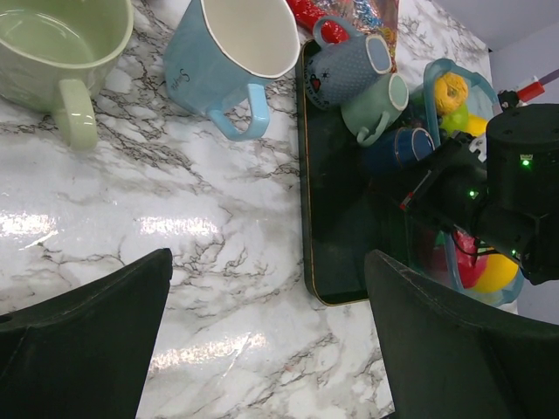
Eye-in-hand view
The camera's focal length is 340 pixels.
Is the tool tip closer to the dark tray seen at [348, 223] or the blue mug seen at [216, 76]?
=> blue mug
Determine whether the pale green mug seen at [376, 109] is within 170 millimeters of the end-effector fingertips. Write 1 for yes and 0 for no.
=> 0
